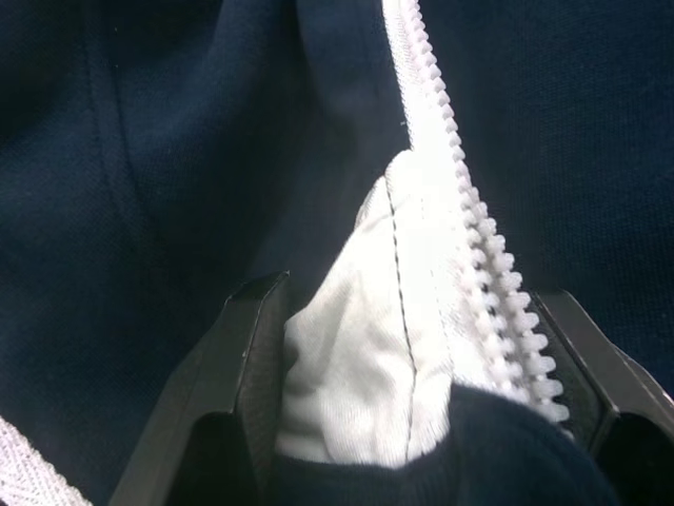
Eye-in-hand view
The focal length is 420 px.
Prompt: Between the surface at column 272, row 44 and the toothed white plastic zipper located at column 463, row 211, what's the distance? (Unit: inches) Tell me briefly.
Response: approx 2.5 inches

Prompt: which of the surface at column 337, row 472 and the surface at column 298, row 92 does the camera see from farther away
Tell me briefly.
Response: The surface at column 298, row 92, I'd say.

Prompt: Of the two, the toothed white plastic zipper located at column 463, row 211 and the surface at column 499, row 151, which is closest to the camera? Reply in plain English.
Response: Should be the toothed white plastic zipper located at column 463, row 211.

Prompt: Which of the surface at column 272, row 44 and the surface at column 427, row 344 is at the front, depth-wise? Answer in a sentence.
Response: It looks like the surface at column 427, row 344 is nearer.

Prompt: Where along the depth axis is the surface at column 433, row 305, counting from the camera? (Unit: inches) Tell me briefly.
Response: 2.9 inches, roughly.

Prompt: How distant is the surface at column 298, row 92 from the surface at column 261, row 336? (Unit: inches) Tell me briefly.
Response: Just about 2.6 inches.

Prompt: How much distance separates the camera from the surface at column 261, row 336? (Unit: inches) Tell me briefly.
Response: About 3.0 inches from the camera.

